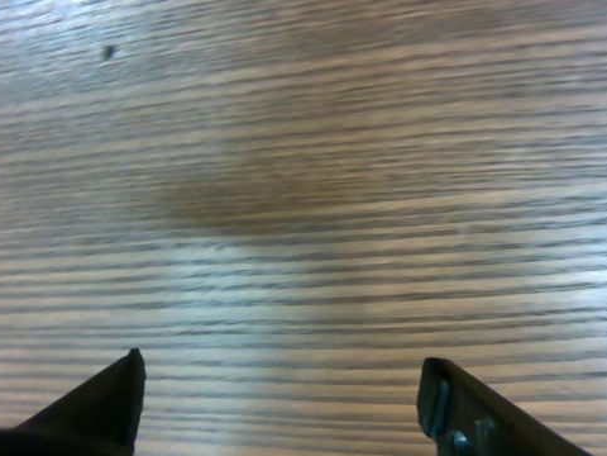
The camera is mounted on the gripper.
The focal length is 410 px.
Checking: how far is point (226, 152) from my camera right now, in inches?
4.1 inches
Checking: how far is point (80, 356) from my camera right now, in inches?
5.9 inches
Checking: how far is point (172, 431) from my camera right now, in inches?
6.5 inches
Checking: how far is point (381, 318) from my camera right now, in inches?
4.8 inches
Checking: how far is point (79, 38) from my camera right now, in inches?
3.7 inches
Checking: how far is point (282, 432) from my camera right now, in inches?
6.1 inches
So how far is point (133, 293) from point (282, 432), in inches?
3.1 inches
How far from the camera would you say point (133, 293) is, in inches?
5.2 inches
